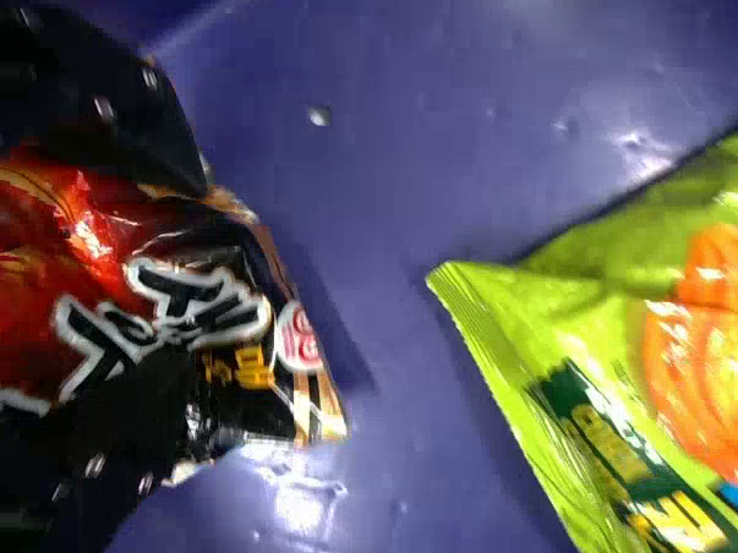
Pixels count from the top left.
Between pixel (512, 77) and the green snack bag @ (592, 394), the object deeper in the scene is pixel (512, 77).
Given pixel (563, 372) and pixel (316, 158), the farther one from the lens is pixel (316, 158).
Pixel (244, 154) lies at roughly 216 millimeters from the camera.
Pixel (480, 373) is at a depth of 194 millimeters.
